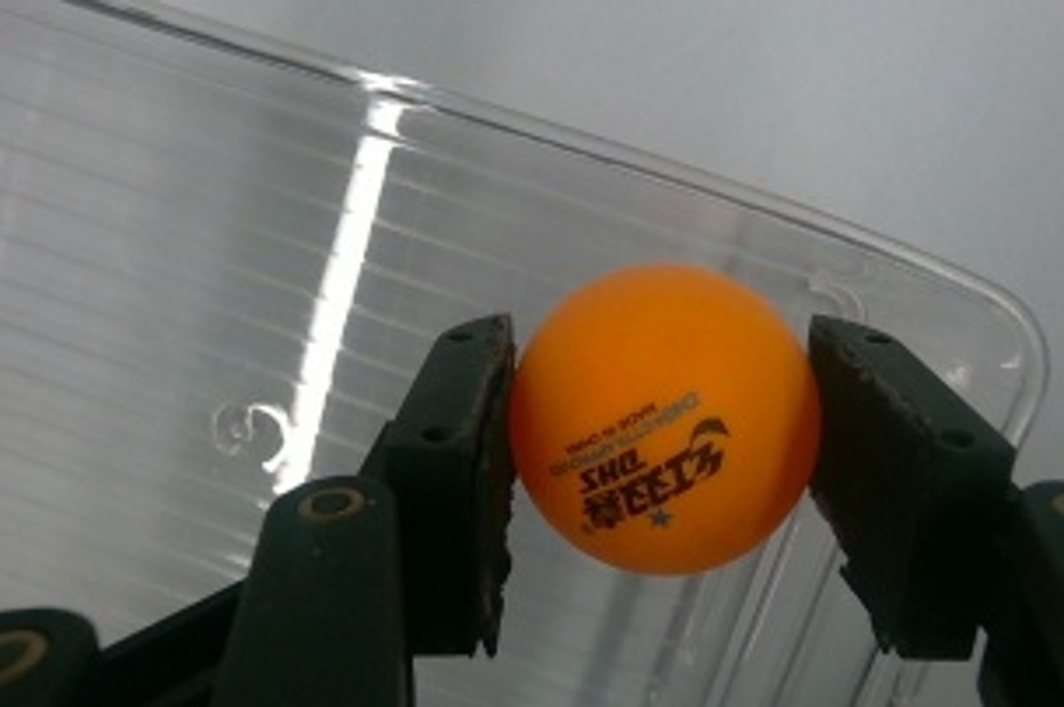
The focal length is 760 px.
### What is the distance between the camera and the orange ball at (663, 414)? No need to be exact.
about 7 centimetres

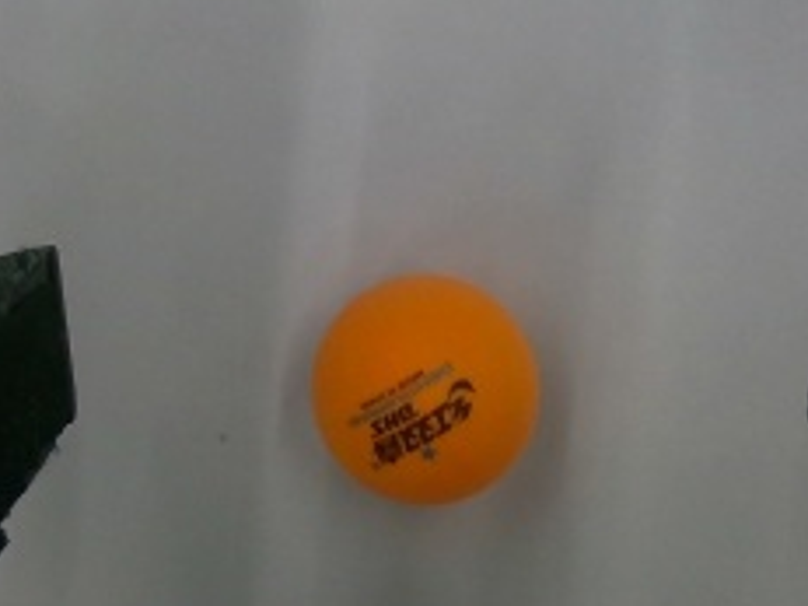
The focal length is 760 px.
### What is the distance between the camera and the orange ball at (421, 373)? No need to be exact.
about 12 centimetres

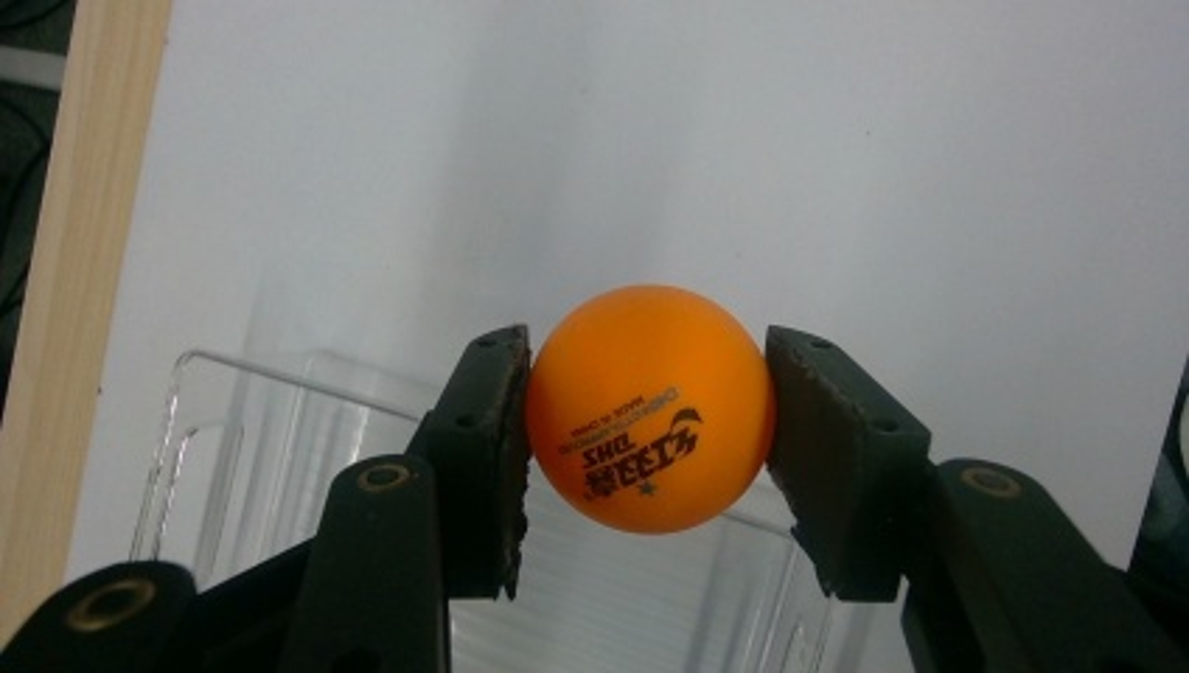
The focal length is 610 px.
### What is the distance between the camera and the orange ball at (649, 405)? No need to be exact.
about 7 centimetres

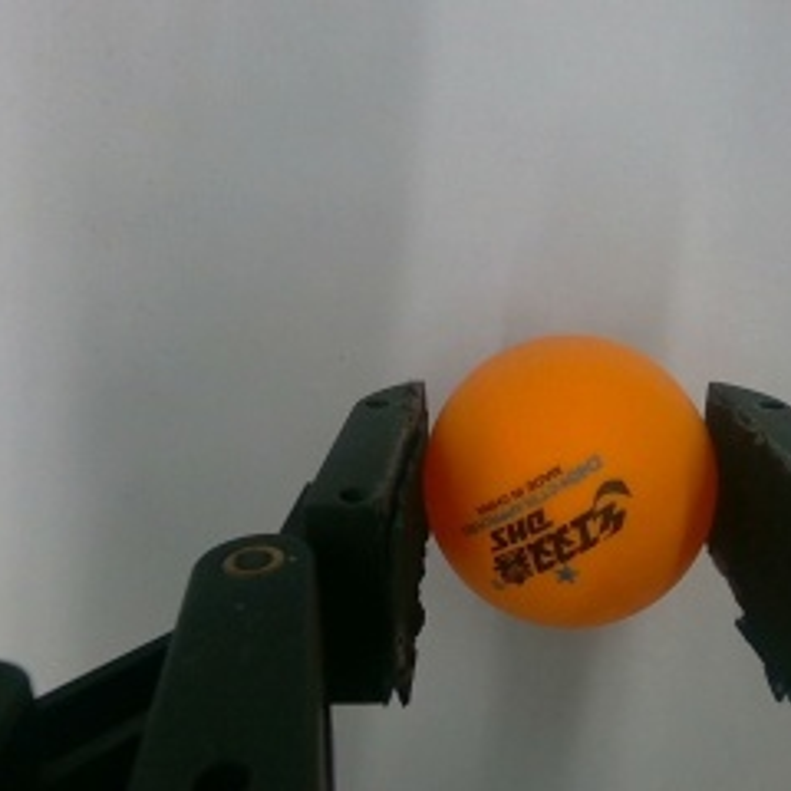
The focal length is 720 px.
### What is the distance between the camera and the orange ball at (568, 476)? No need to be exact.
about 7 centimetres

